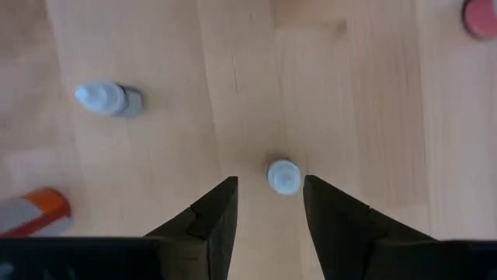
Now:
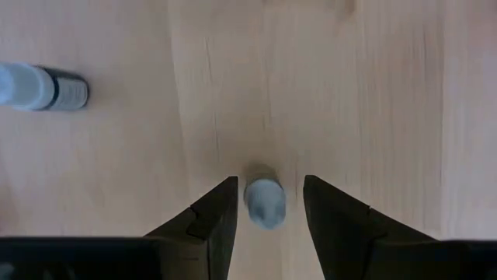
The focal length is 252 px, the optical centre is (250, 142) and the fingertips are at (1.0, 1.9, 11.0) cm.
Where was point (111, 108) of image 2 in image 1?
[160, 112]
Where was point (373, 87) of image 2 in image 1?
[365, 90]
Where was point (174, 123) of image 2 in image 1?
[209, 123]
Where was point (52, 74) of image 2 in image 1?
[123, 88]
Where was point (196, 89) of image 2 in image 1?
[225, 96]
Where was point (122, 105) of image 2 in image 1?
[168, 110]
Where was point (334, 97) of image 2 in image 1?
[334, 99]
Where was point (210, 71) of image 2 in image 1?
[235, 82]
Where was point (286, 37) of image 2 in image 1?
[294, 53]
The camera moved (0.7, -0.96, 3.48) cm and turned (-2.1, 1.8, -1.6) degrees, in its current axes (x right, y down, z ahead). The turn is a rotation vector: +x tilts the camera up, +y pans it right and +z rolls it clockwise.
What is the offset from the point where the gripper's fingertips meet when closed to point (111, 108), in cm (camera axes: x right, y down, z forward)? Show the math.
In image 1: (160, 112)
Lens distortion: small
With the camera's turn undone = (160, 112) rotated by (2.1, -1.8, 1.6) degrees = (151, 100)
Disparity in x = 151 - 111 = 40 px
Pixels from centre = 151 - 250 = -99 px
Depth = (focal length * move right - pixels from centre * move ahead) / disparity = (252 * 0.7 - (-99) * 3.48) / 40 = (176.4 - (-344.52)) / 40 = 520.92 / 40 = 13.0 cm
Right of the camera = (x - centre x) * depth / focal length = (111 - 250) * 13.0 / 252 = -7.2 cm
Down from the camera = (y - centre y) * depth / focal length = (108 - 142) * 13.0 / 252 = -1.8 cm
From the fingertips = (right, down, depth) - fingertips = (-7.2, -1.8, 13.0) - (1.0, 1.9, 11.0) = (-8.2, -3.7, 2.0) cm
Would the fingertips close on that exact spot? no
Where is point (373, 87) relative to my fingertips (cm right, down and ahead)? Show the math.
In image 1: (365, 90)
Lens distortion: small
With the camera's turn undone = (365, 90) rotated by (2.1, -1.8, 1.6) degrees = (358, 84)
Disparity in x = 358 - 373 = -15 px
Pixels from centre = 358 - 250 = 108 px
Depth = (focal length * move right - pixels from centre * move ahead) / disparity = (252 * 0.7 - 108 * 3.48) / (-15) = (176.4 - 375.84) / (-15) = -199.44 / (-15) = 13.3 cm
Right of the camera = (x - centre x) * depth / focal length = (373 - 250) * 13.3 / 252 = 6.5 cm
Down from the camera = (y - centre y) * depth / focal length = (87 - 142) * 13.3 / 252 = -2.9 cm
From the fingertips = (right, down, depth) - fingertips = (6.5, -2.9, 13.3) - (1.0, 1.9, 11.0) = (5.5, -4.8, 2.3) cm
Would the fingertips close on that exact spot? no
